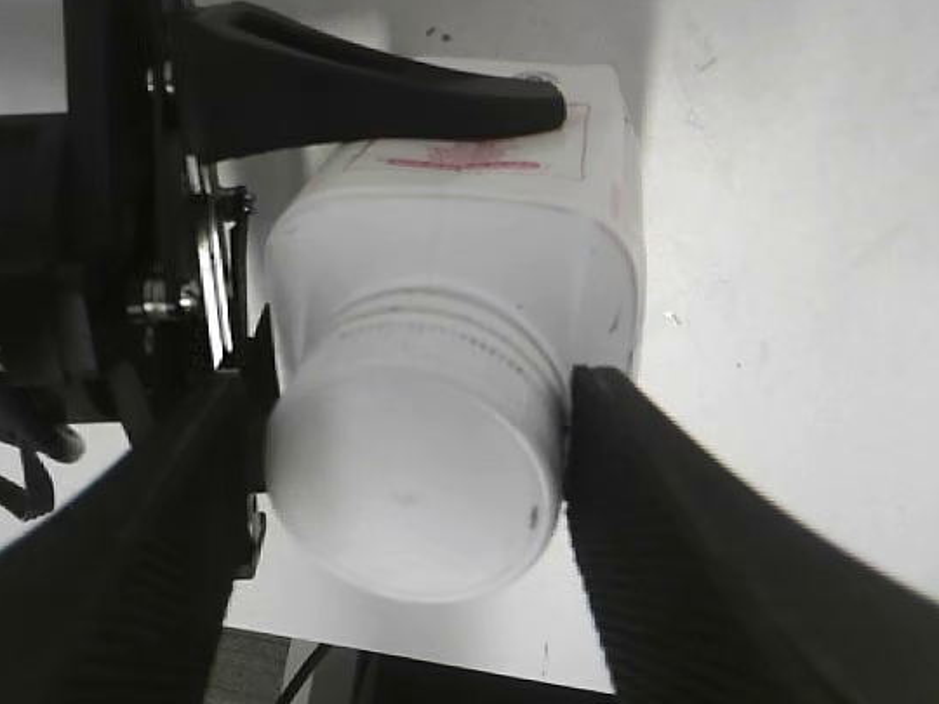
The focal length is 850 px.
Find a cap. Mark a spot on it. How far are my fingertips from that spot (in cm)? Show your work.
Where the fingertips would meet: at (407, 434), depth ≈ 12.1 cm
Cap: at (421, 470), depth ≈ 10.9 cm
Forward = object depth − fingertip depth = 10.9 − 12.1 = -1.2 cm
Right of the fingertips ≈ 0.2 cm
Down from the fingertips ≈ 0.2 cm
Distance = √(forward² + right² + down²) = √((-1.2)² + 0.2² + 0.2²) = 1.2 cm
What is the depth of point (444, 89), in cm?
16.0
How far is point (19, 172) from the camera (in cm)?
14.9
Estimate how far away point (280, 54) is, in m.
0.152
